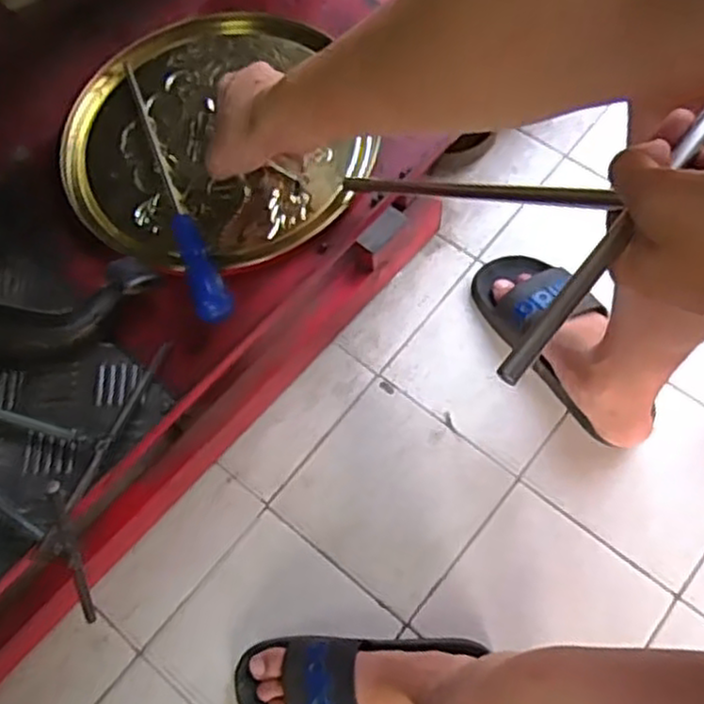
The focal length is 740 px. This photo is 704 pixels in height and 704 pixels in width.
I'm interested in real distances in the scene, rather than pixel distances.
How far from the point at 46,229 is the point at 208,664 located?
47.2 centimetres

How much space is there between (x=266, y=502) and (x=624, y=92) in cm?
63.5

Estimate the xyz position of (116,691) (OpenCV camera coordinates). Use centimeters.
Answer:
(-24.5, 35.3, 76.9)

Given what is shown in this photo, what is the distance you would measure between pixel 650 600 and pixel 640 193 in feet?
1.996

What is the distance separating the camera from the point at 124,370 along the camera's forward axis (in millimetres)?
544

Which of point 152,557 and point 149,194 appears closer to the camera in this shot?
point 149,194

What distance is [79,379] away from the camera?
547 millimetres

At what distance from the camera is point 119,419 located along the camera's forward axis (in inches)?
20.58

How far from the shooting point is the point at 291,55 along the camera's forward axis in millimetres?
662

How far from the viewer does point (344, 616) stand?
2.567 feet

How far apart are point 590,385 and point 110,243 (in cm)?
48.1

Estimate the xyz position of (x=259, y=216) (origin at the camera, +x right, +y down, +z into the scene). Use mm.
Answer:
(-74, -108, 589)

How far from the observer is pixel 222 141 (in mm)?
504

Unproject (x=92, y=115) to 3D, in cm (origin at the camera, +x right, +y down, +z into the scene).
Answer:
(-22.6, -20.6, 64.5)

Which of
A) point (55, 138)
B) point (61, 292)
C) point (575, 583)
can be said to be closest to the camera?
point (61, 292)

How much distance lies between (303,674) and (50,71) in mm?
606

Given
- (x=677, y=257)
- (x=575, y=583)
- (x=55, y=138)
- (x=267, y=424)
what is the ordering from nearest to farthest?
(x=677, y=257), (x=55, y=138), (x=575, y=583), (x=267, y=424)

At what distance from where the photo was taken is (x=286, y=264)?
0.569 metres

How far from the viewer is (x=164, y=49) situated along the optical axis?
66.8cm

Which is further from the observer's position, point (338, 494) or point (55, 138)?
point (338, 494)

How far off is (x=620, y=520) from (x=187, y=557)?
47.4cm

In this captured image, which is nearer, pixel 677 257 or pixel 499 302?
pixel 677 257

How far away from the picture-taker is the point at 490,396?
33.82 inches
